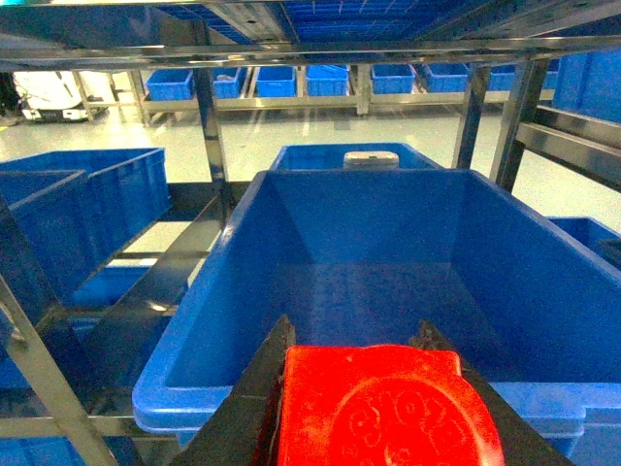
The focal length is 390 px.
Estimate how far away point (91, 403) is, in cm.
41.8
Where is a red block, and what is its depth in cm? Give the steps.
Pixel: (383, 408)
Opposite edges: (281, 405), (485, 405)
Size in the image = 485 - 281 = 204 px
True size ≈ 3.5 cm
Distance from the camera = focal length · true size / size in the image = 390 · 3.5 / 204 = 6.7 cm
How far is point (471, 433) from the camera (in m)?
0.06
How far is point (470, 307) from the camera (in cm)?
57.1
